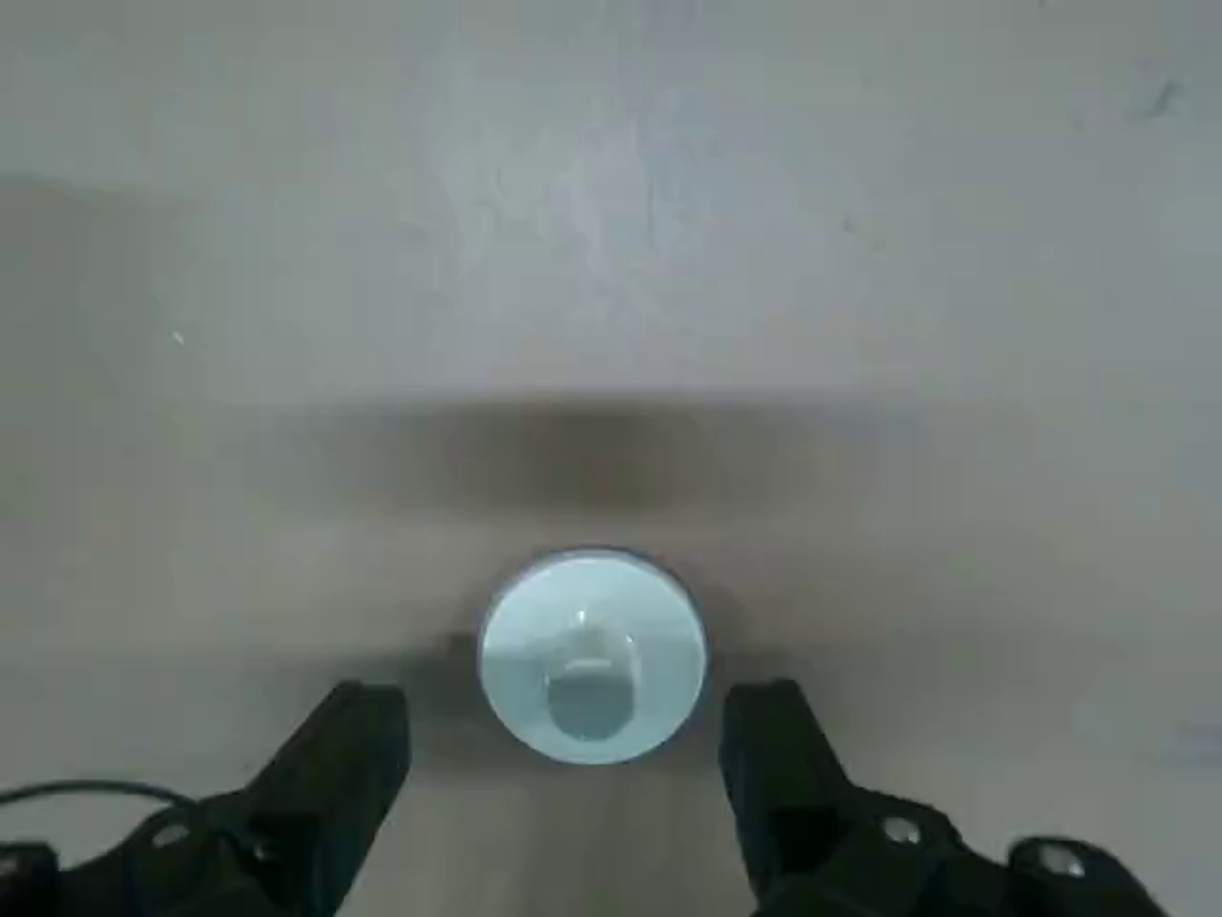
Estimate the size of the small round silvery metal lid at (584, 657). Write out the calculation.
Actual size ≈ 6.0 cm
Opposite edges: (478, 657), (707, 657)
Size in pixels = 707 - 478 = 229 px
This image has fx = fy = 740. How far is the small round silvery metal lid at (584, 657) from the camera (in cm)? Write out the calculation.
Depth = focal length · actual size / size in pixels = 740 · 6.0 / 229 = 19.4 cm
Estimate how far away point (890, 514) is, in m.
0.20
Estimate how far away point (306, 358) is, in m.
0.19
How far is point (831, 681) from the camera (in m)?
0.20
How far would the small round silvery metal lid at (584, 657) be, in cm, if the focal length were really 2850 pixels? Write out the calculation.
Depth = focal length · actual size / size in pixels = 2850 · 6.0 / 229 = 74.7 cm
